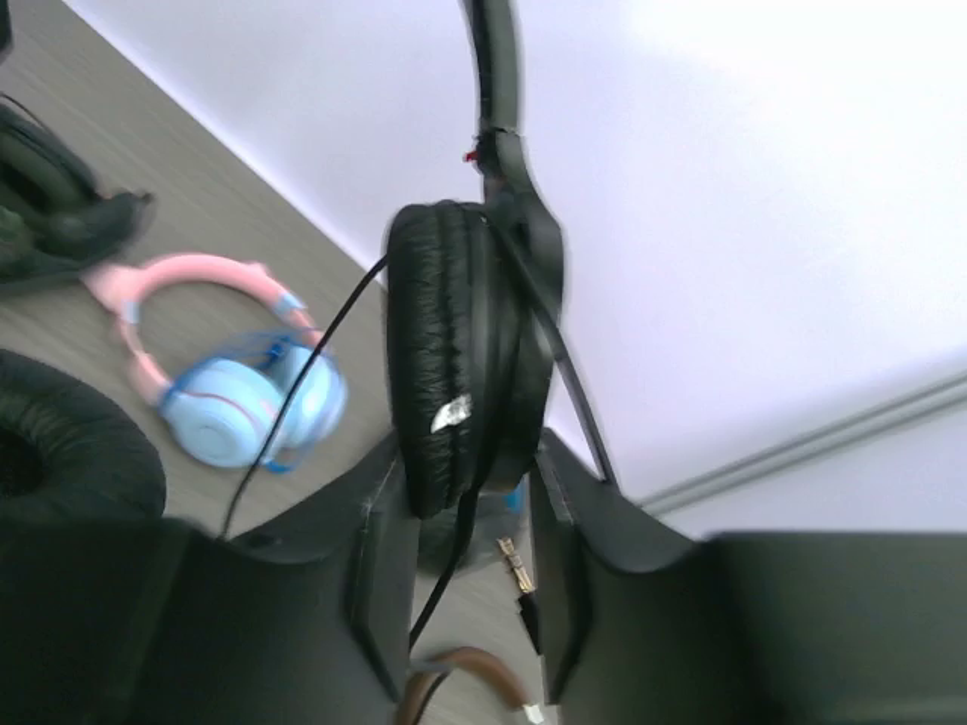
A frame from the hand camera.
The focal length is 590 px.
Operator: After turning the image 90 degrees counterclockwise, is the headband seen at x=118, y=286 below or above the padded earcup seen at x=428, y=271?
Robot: below
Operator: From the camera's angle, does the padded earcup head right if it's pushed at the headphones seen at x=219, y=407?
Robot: no
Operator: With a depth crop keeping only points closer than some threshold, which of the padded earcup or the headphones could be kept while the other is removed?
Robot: the padded earcup
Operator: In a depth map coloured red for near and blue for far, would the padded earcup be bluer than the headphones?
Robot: no
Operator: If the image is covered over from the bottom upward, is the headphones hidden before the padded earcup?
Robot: yes
